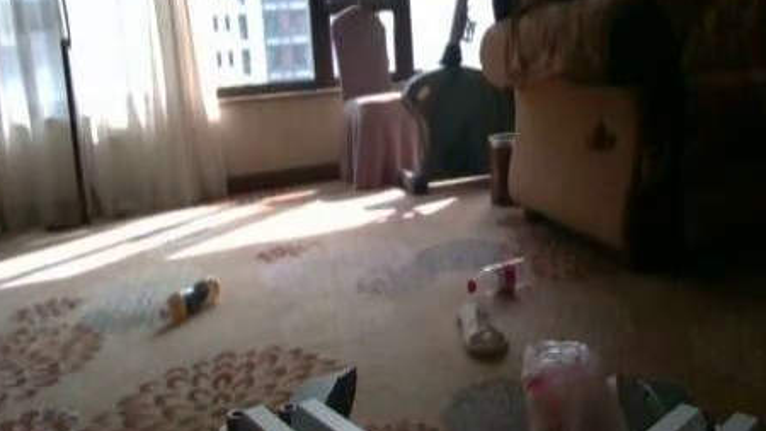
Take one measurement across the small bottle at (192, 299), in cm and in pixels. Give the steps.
True span ≈ 17.3 cm
Edges: (166, 312), (218, 287)
Span in pixels = √((218 − 166)² + (312 − 287)²) = 58 px
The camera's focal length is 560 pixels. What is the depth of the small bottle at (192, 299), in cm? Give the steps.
Depth = focal length × true span / span in pixels = 560 × 17.3 / 58 = 167.0 cm
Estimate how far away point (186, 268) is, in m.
2.187
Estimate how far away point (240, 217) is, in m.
3.002
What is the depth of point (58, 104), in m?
3.253
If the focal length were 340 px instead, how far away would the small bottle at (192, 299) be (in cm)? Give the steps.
Depth = focal length × true span / span in pixels = 340 × 17.3 / 58 = 101.4 cm
